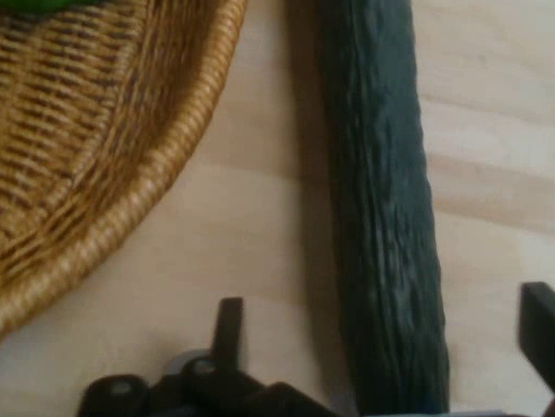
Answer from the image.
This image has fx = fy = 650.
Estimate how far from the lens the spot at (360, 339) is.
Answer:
Maybe 22.9 centimetres.
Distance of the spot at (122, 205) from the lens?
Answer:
Close to 18.1 centimetres.
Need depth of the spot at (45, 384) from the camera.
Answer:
About 23.6 centimetres from the camera.
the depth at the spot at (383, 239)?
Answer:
About 23.2 centimetres from the camera.
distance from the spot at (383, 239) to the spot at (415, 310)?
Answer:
They're about 2.7 centimetres apart.
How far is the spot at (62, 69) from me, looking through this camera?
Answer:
Its depth is about 25.7 centimetres.
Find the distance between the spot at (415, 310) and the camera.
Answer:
It's 22.5 centimetres away.
